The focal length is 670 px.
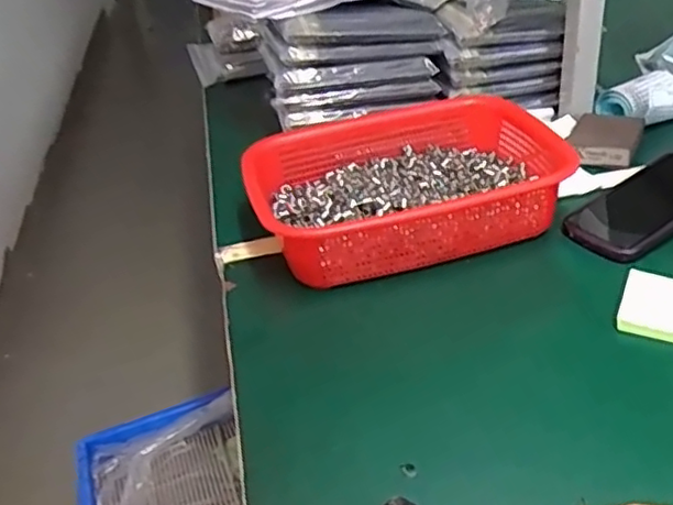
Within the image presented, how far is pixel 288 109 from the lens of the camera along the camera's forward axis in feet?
2.578

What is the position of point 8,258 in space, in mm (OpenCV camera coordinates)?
(-1068, 18, 2242)

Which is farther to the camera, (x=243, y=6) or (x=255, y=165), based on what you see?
(x=243, y=6)

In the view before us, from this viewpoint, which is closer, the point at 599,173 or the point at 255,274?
the point at 255,274

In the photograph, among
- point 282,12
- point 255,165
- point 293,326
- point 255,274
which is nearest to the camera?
point 293,326

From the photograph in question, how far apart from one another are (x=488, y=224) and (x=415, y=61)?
0.961ft

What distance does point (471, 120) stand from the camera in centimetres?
71.5

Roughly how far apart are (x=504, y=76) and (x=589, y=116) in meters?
0.112

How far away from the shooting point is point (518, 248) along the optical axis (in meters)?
0.609

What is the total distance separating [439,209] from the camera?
547mm

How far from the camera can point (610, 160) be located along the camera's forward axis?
711 mm

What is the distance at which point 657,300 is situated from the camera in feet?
1.672

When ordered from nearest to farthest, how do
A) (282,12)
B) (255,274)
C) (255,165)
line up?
1. (255,274)
2. (255,165)
3. (282,12)

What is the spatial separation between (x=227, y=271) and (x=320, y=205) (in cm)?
10.7

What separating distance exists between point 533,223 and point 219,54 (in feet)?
2.576

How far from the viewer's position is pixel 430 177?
2.177ft

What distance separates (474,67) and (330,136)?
202 mm

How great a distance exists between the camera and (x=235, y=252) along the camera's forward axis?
65.7cm

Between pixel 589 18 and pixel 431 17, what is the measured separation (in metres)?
0.181

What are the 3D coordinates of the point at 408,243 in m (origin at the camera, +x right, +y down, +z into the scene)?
(0.061, -0.007, 0.567)

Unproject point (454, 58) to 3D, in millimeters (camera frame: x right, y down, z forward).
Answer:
(137, -224, 770)

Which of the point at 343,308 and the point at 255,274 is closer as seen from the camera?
the point at 343,308

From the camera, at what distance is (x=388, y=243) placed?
56.2cm
